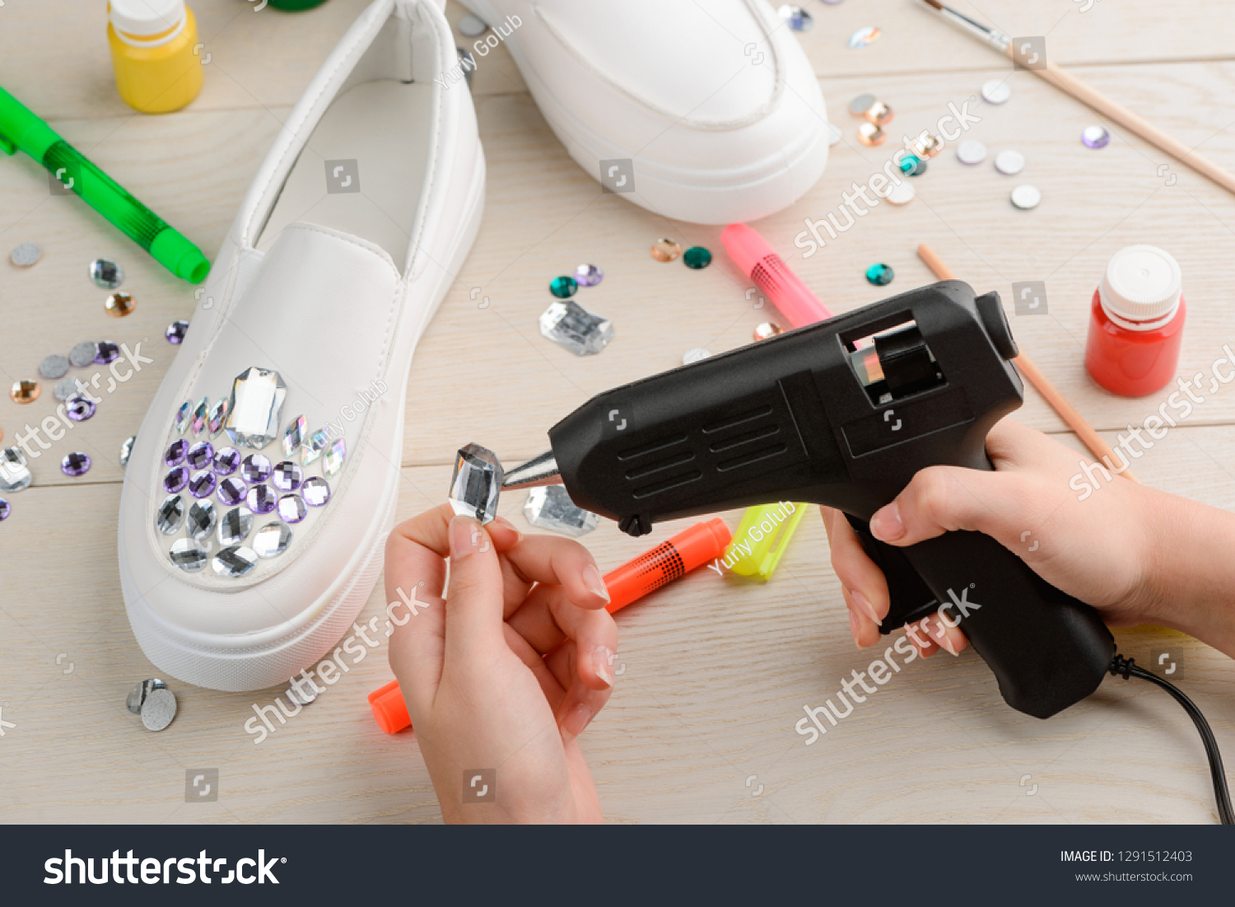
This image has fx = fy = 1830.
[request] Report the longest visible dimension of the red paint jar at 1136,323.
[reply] About 4.9 centimetres, I think.
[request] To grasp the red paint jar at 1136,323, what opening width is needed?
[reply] Probably around 3.1 centimetres.
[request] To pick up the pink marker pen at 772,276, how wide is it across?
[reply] My estimate is 1.2 centimetres.
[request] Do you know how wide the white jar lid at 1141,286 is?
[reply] I'd say 2.7 centimetres.
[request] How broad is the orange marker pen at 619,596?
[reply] About 1.3 centimetres.
